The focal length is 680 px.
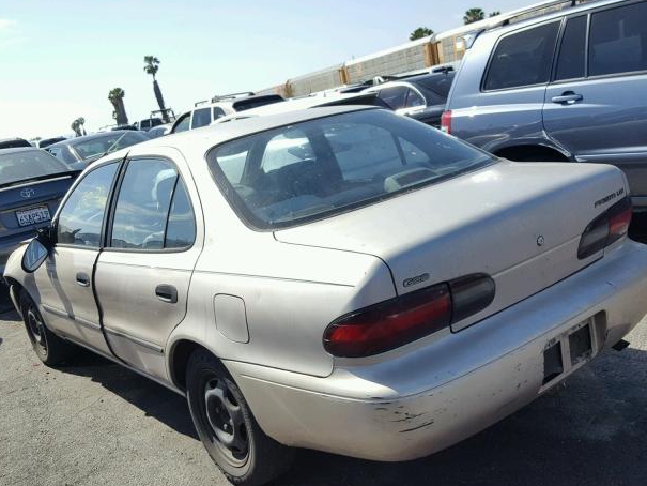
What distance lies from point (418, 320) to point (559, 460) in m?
1.09

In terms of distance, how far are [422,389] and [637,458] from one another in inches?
46.3

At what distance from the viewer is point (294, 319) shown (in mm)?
2421

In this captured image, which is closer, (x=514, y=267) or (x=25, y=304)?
(x=514, y=267)

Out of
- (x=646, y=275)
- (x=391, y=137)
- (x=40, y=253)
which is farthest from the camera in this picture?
(x=40, y=253)

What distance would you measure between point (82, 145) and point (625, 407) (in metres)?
11.9

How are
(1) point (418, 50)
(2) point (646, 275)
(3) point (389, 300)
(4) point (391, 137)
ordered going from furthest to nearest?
(1) point (418, 50) → (4) point (391, 137) → (2) point (646, 275) → (3) point (389, 300)

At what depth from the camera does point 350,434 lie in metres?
2.34

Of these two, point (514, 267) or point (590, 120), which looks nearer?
point (514, 267)

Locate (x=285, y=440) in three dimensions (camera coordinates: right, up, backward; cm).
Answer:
(-15, -76, -265)

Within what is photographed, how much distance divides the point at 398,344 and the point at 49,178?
6235 millimetres

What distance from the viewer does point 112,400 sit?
4.48 metres

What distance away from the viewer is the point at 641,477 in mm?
2650

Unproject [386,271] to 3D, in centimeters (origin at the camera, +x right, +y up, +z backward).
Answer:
(21, -9, -225)

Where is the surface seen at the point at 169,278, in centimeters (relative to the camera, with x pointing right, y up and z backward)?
(-70, -16, -310)

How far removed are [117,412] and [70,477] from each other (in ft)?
2.46

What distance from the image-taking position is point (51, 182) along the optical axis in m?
7.42

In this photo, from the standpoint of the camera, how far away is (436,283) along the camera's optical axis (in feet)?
7.66

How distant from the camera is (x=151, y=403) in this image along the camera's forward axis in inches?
171

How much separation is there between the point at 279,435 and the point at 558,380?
1.09 meters

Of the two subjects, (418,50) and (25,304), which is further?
(418,50)

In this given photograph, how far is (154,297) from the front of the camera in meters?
3.22

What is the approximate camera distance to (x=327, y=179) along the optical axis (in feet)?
10.3
